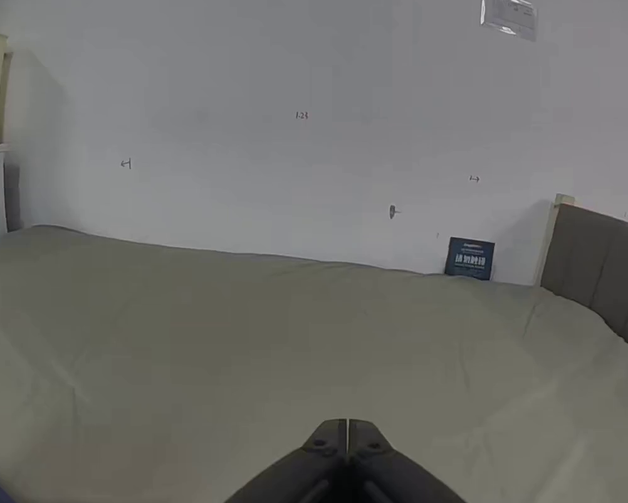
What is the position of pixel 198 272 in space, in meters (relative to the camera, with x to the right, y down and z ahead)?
(-0.314, 0.054, 0.938)

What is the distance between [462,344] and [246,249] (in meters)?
0.81

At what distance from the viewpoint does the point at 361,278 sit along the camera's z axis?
1.02m

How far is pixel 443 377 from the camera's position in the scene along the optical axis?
0.54m

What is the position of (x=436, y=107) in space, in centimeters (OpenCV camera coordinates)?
(39.2, -47.9, 106.6)

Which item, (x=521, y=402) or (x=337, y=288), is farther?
(x=337, y=288)

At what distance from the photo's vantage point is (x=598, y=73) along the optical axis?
95.2cm

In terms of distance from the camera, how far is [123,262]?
942mm

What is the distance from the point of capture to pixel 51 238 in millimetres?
1081

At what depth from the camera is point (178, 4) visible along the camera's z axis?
1030mm

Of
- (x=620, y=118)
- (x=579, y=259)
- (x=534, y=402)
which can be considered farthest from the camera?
(x=620, y=118)

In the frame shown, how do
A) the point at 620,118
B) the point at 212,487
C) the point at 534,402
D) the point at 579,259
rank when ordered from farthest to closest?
the point at 620,118 > the point at 579,259 > the point at 534,402 > the point at 212,487

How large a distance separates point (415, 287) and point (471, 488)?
0.69m

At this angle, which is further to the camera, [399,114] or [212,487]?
[399,114]

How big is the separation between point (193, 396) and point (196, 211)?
0.87 metres

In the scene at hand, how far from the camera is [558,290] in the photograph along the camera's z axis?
952 mm

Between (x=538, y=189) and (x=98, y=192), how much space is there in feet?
5.39

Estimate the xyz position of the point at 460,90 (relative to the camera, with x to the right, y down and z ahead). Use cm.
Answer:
(47.5, -54.3, 104.3)

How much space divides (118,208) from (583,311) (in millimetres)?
1582

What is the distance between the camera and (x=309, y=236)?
1204 millimetres

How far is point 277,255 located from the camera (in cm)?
120.8

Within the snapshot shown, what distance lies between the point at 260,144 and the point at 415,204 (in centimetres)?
55.4

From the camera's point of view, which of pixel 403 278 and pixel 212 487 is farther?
pixel 403 278
